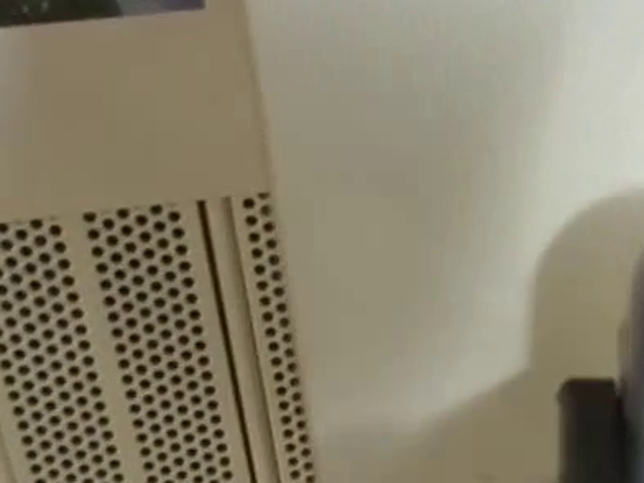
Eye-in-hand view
Q: Point <110, 56> vs point <628, 194>: is the first one nearer the camera?
A: No.
Q: point <186, 362> vs point <590, 291>, which is further away
A: Point <186, 362>.
Q: Tell me the distance from the camera to point <510, 370>. Give it in cm. No need to be exact. Write numbers in words.
A: Seventeen centimetres.
